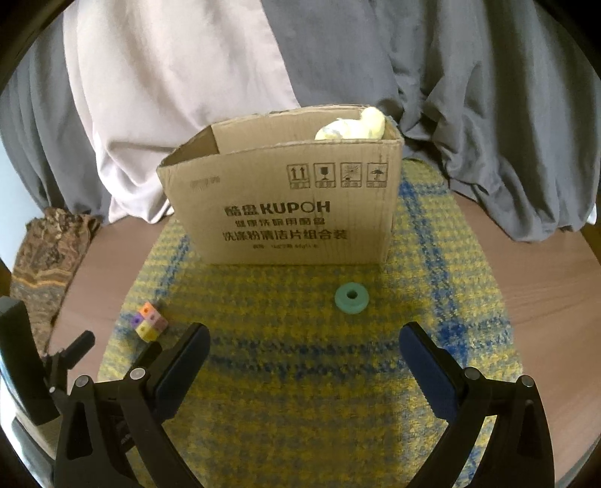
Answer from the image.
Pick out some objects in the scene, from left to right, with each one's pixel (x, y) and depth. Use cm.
colorful cube toy: [148, 323], 22.3 cm
cardboard box: [254, 189], 19.5 cm
yellow blue plaid cloth: [304, 381], 18.7 cm
teal ring: [351, 298], 23.3 cm
yellow plush toy: [371, 124], 18.6 cm

